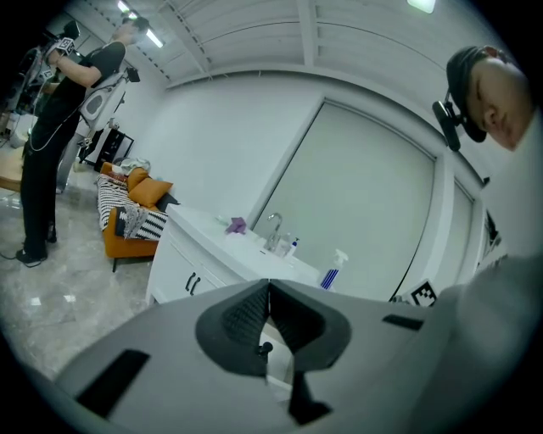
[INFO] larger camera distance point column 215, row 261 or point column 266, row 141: Point column 266, row 141
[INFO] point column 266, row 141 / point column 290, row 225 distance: 802 mm
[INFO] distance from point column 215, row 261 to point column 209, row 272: 67 mm
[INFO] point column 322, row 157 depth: 1105 mm
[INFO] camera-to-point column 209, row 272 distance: 519 mm
